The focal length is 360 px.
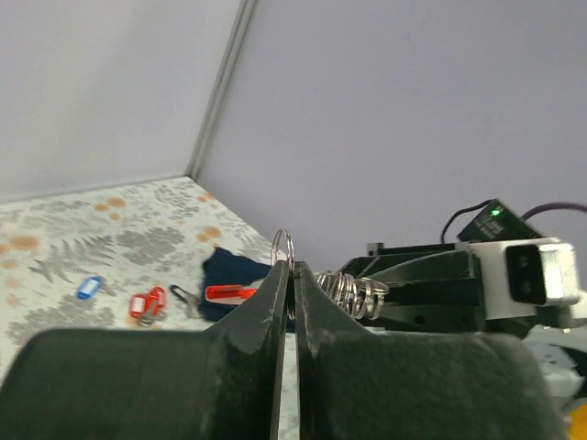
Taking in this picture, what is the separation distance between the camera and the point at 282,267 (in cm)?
13.6

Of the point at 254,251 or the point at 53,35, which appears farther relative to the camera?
the point at 254,251

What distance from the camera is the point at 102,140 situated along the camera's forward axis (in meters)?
0.76

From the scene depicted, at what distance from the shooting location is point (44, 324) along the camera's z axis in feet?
1.62

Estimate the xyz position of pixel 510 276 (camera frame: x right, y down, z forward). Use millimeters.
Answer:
(158, 38, 260)

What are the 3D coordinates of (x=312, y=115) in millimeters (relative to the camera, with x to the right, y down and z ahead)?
(39, -257, 843)

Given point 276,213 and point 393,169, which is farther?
point 276,213

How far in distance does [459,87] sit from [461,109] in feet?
0.14

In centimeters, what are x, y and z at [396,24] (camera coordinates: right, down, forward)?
(20.3, -40.3, 71.0)

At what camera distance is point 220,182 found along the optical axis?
1.02 m

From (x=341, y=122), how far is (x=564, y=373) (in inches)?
23.85

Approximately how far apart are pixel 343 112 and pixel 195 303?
1.693 ft

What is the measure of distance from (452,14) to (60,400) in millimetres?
812

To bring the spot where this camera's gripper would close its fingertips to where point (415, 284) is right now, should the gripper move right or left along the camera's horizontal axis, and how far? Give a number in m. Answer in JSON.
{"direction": "right", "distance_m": 0.095}

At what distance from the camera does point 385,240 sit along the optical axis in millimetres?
819

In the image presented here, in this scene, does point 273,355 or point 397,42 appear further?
point 397,42

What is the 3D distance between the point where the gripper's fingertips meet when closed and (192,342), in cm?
11.5

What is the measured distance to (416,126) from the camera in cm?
73.3

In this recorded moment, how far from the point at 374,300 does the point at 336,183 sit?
613 millimetres

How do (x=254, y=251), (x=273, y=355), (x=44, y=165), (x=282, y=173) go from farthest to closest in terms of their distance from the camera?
1. (x=282, y=173)
2. (x=254, y=251)
3. (x=44, y=165)
4. (x=273, y=355)

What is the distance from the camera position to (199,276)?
705 mm

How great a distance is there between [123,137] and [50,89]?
188mm

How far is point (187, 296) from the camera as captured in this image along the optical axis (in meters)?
0.65

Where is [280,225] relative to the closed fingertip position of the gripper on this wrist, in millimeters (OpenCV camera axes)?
(-38, -18, 804)

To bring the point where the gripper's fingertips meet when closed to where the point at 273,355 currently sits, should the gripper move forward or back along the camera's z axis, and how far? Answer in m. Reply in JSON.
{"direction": "back", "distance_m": 0.082}

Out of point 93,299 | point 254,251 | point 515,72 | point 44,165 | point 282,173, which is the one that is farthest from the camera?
point 282,173

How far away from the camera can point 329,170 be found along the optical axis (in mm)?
851
